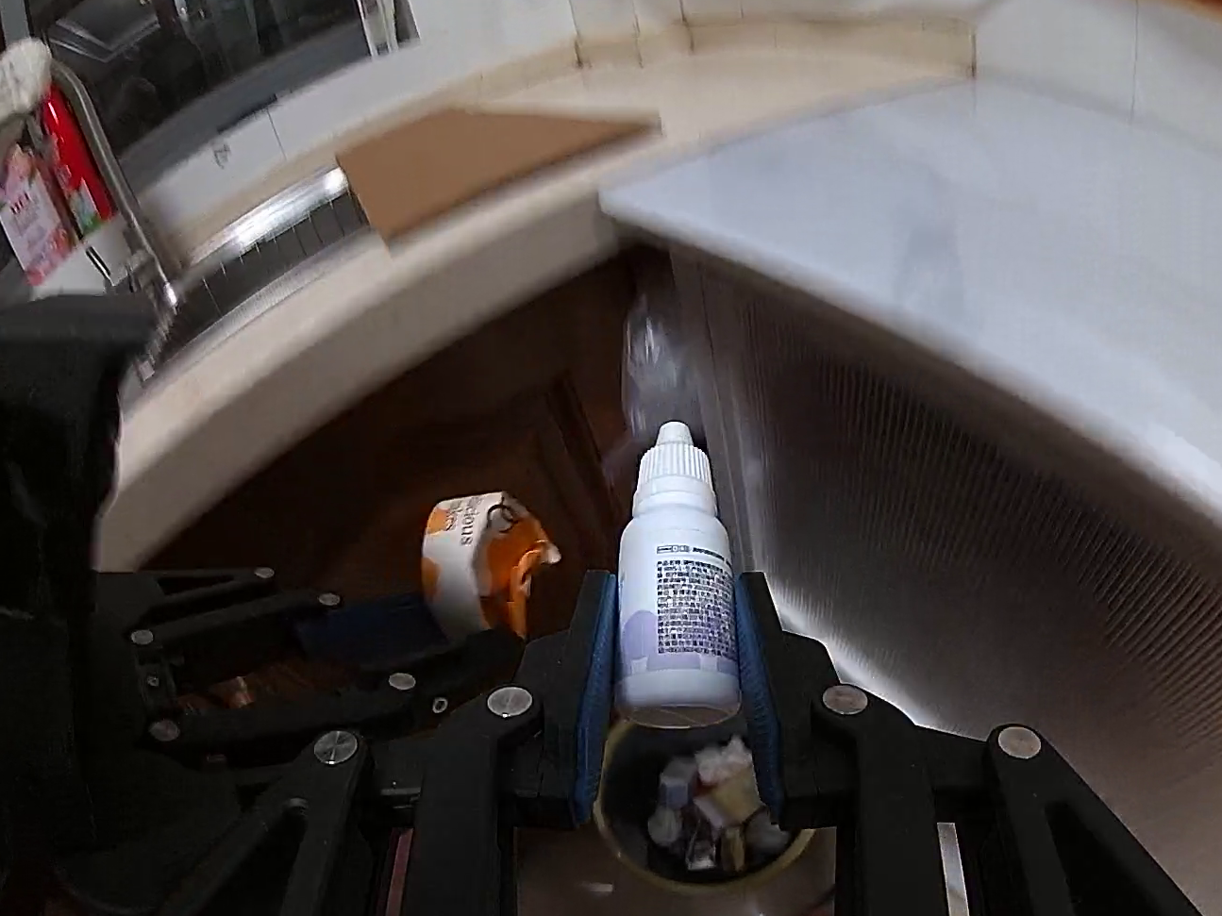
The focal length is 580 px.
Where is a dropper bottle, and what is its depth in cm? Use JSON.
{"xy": [674, 606], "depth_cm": 10.7}
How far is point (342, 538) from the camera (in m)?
0.292
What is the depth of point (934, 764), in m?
0.065
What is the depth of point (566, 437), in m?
0.350
